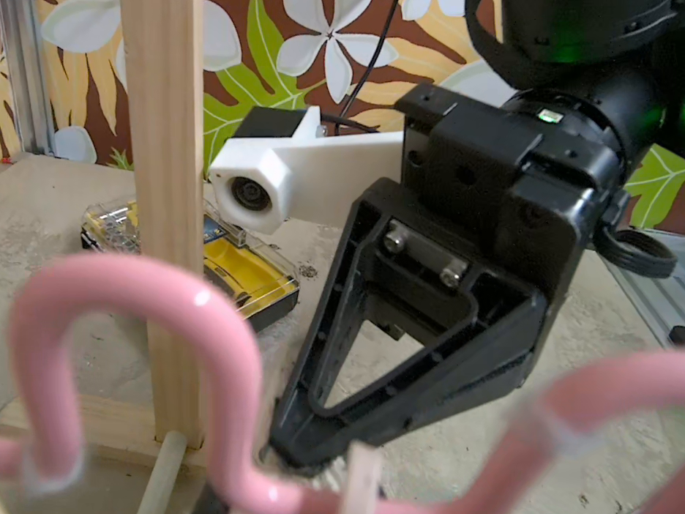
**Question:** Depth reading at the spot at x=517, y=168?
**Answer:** 14 centimeters

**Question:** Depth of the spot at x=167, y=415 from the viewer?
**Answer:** 28 centimeters

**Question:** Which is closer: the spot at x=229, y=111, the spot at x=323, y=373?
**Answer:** The spot at x=323, y=373

